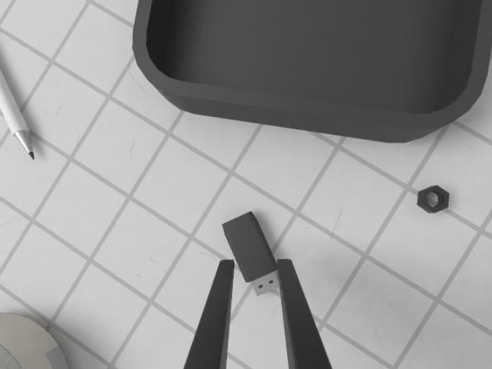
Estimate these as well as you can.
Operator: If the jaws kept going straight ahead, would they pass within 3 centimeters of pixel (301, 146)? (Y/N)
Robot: N
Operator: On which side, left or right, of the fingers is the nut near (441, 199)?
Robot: Right!
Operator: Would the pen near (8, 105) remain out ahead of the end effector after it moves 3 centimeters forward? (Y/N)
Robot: Y
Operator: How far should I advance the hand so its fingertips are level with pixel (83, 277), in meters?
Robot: I'd say 0.029 meters.
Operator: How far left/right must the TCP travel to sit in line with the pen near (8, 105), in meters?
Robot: Roughly 0.145 meters left.
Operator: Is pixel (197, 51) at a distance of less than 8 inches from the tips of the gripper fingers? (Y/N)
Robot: Y
